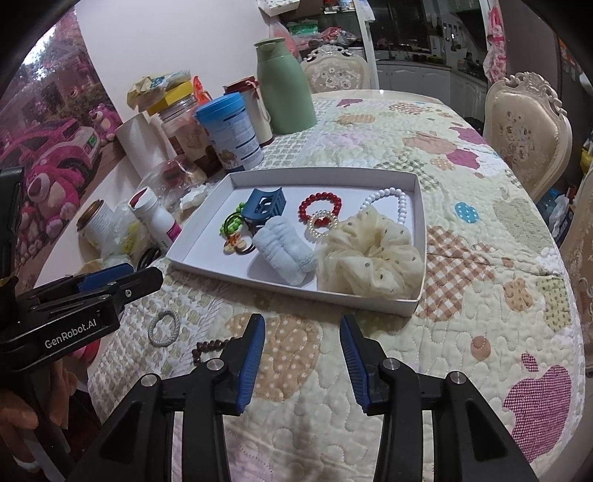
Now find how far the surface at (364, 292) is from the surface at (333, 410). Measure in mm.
111
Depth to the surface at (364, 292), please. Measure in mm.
193
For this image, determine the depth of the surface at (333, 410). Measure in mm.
172
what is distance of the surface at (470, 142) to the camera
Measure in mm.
368
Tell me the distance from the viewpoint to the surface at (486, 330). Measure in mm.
170
